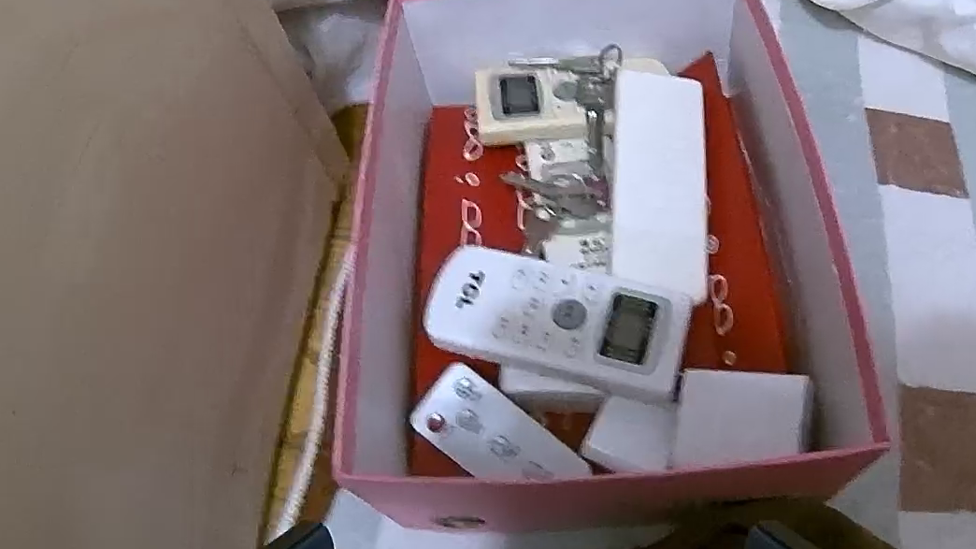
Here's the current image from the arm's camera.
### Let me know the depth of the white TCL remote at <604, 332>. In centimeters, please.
Measured from the camera, the white TCL remote at <604, 332> is 31.9 cm away.

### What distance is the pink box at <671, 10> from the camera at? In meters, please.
Along the camera's viewing axis, the pink box at <671, 10> is 0.361 m out.

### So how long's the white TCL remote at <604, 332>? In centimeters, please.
The length of the white TCL remote at <604, 332> is about 12.1 cm.

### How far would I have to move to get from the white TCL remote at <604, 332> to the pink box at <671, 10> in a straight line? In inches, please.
The actual distance between the white TCL remote at <604, 332> and the pink box at <671, 10> is close to 7.9 in.

